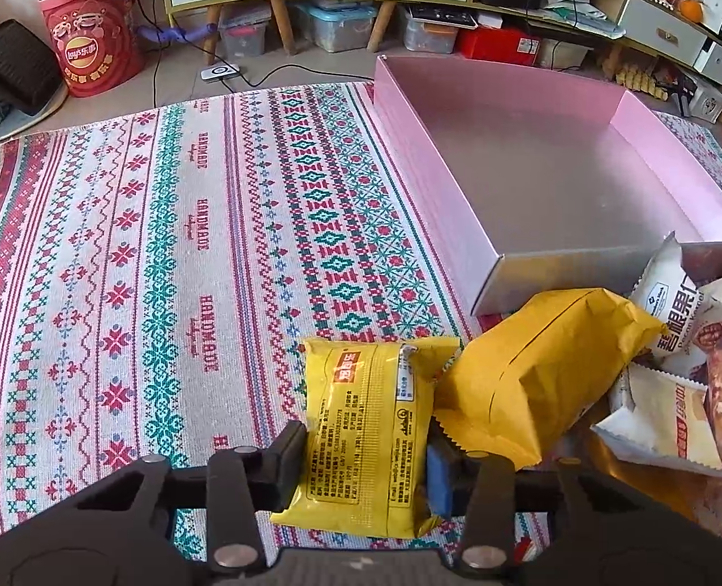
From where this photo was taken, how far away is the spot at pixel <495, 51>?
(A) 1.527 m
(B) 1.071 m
(B)
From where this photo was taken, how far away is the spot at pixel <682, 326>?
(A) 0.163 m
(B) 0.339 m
(A)
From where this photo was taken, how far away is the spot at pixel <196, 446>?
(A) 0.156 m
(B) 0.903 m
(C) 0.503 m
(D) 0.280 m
(A)
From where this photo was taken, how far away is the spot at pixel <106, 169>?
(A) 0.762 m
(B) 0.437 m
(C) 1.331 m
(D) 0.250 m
(D)
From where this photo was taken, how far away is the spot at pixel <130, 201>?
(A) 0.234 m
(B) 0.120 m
(A)
